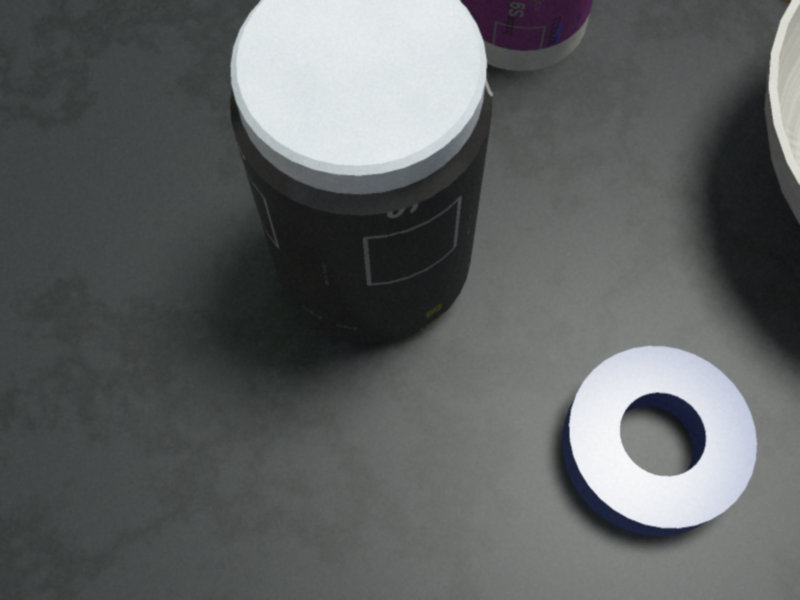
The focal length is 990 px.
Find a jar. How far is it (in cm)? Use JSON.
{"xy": [364, 155], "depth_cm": 27.5}
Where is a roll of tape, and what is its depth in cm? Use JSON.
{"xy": [700, 414], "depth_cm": 36.8}
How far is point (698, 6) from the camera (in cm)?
46.1
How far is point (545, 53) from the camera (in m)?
0.439
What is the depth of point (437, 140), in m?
0.277
